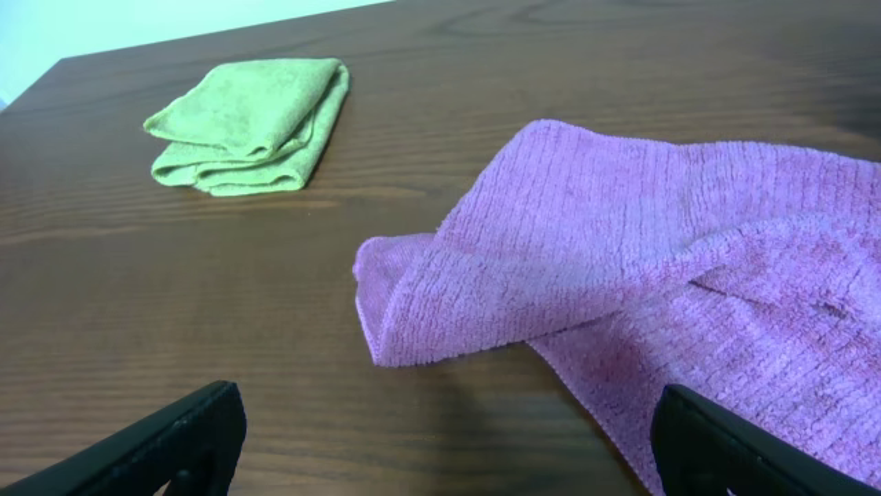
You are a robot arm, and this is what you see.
The lateral move that lines the hand up with the green cloth at (245, 126) is 16 centimetres left.
Depth-wise, along the approach, the green cloth at (245, 126) lies in front of the fingers by 29 centimetres.
